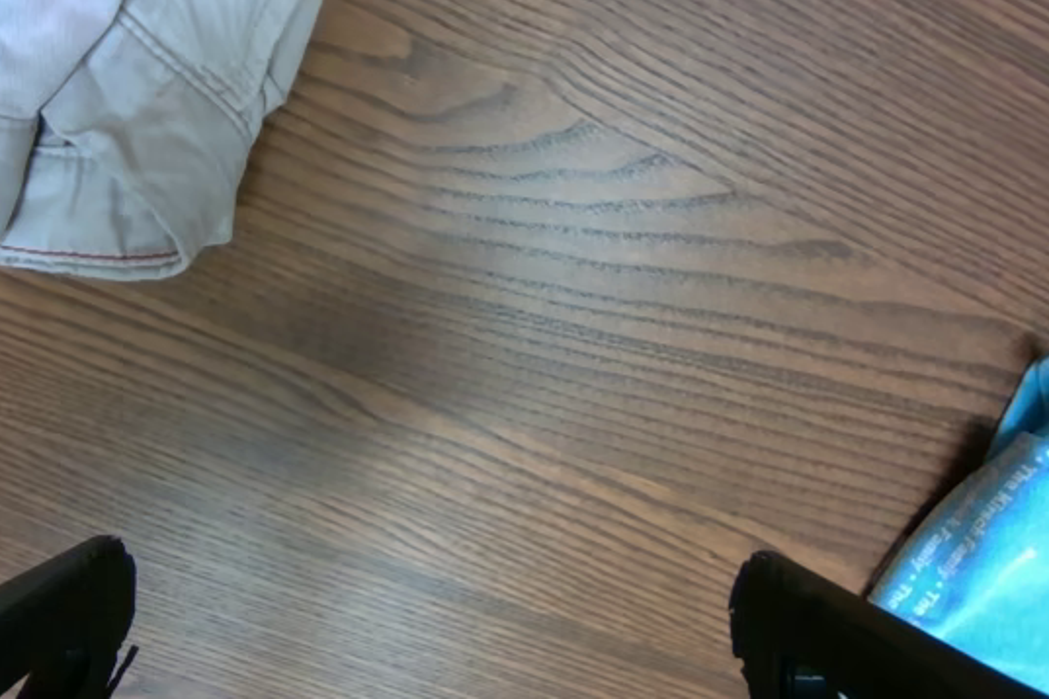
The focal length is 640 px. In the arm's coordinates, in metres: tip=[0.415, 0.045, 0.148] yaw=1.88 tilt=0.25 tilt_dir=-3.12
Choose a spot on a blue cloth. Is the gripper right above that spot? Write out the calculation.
Blue cloth: at (971, 580)
Where the gripper would land: (406, 350)
Offset right in the image ≈ 0.236 m
Offset up in the image ≈ -0.094 m
Image right, in the arm's axes = (cos(yaw), sin(yaw)) = (cos(1.88), sin(1.88)) = (-0.304, 0.953)
Image up, in the arm's axes = (-sin(yaw), cos(yaw)) = (-0.953, -0.304)
Move = offset right · image right + offset up · image up = 0.236 · (-0.304, 0.953) + (-0.094) · (-0.953, -0.304) = (0.018, 0.253) m
New position = tip + move = (0.415, 0.045) + (0.018, 0.253) = (0.433, 0.298) m
Length of the move = √(0.018² + 0.253²) = 0.254 m
Lined up (within 0.02 m)? 0.254 ≥ 0.02, so no
